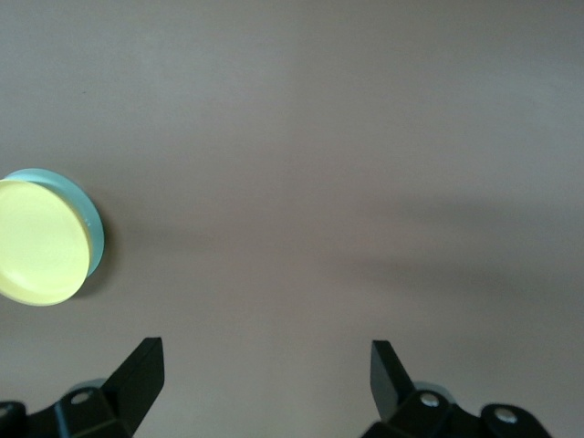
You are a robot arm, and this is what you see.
In this picture, how far from the camera is the yellow plate? 20.0 inches
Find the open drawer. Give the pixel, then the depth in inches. I can't see the open drawer here.
